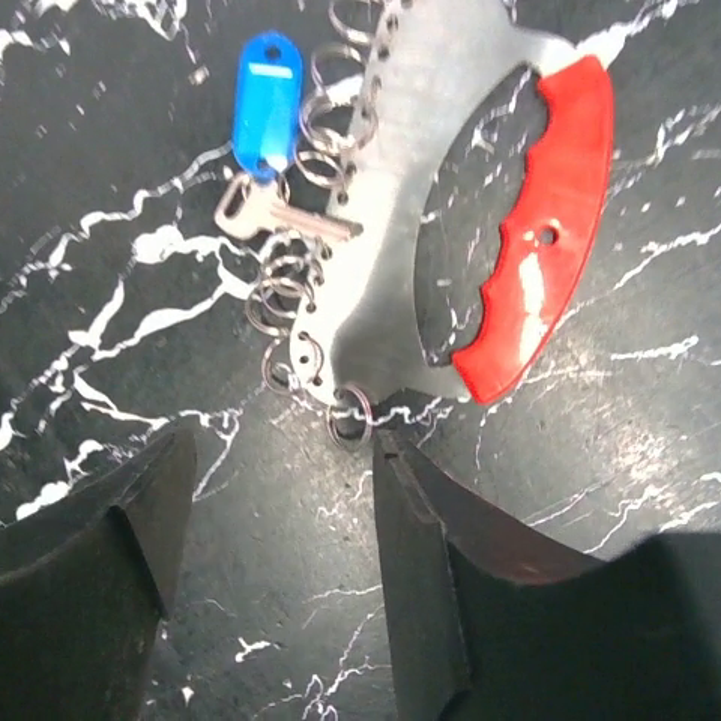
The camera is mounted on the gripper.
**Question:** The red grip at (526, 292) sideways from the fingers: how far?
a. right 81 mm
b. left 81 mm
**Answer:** a.

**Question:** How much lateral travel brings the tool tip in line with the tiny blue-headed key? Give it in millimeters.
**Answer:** Left 5 mm

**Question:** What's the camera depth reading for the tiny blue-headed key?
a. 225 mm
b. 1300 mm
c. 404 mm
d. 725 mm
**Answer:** a.

